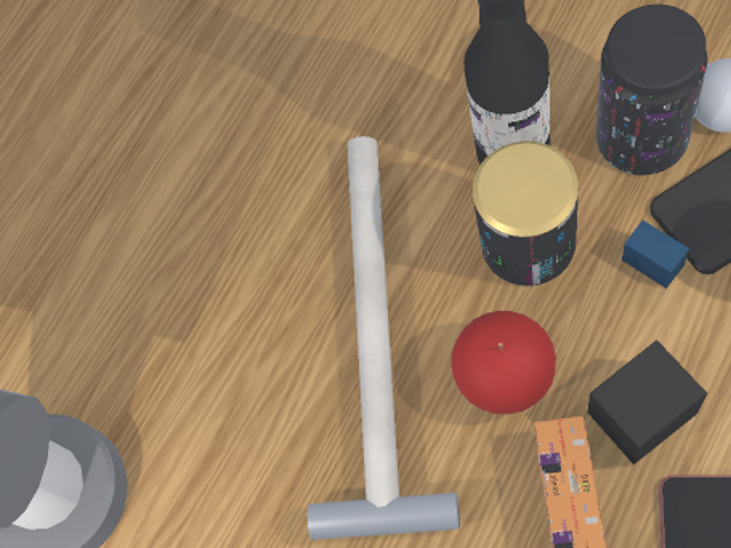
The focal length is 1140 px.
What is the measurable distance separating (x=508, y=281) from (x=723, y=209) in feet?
0.57

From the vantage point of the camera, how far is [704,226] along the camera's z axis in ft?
2.89

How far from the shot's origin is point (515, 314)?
2.721ft

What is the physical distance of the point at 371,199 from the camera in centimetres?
91.8

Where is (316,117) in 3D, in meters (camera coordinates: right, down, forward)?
(-0.042, -0.134, 0.980)

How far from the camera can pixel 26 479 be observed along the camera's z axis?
0.74m

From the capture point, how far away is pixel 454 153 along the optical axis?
94.7 centimetres

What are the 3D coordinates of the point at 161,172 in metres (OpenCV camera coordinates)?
(-0.177, -0.088, 0.985)

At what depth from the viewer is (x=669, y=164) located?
2.950 feet

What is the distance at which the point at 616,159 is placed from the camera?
2.952 ft

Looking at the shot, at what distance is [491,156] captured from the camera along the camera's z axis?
32.29 inches

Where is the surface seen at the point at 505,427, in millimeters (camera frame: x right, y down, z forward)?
(106, 116, 859)

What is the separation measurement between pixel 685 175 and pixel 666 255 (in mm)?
91

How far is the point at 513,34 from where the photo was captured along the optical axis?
0.76m

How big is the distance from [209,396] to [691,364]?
37.4 centimetres
